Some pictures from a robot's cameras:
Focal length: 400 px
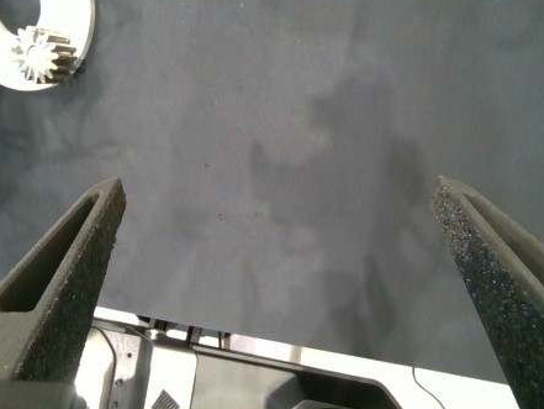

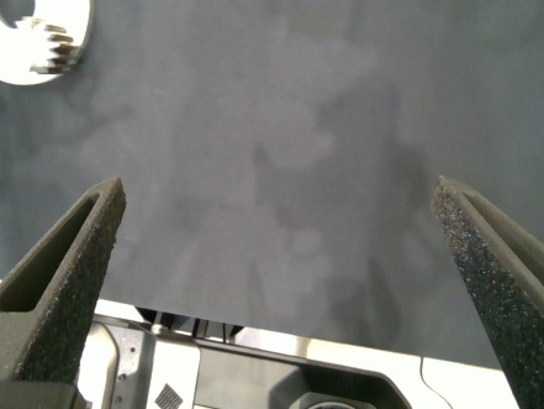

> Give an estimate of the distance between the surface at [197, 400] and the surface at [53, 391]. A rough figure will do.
approximately 41cm
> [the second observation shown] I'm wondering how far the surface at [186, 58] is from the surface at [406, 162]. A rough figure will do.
approximately 19cm
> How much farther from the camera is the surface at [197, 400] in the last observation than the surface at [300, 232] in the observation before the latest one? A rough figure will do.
9cm
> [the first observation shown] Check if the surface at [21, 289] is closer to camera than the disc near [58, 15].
yes
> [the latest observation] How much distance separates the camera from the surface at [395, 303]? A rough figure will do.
approximately 34cm
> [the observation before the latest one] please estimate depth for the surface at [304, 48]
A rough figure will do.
approximately 29cm
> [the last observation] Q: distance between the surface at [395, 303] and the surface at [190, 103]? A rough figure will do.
approximately 23cm
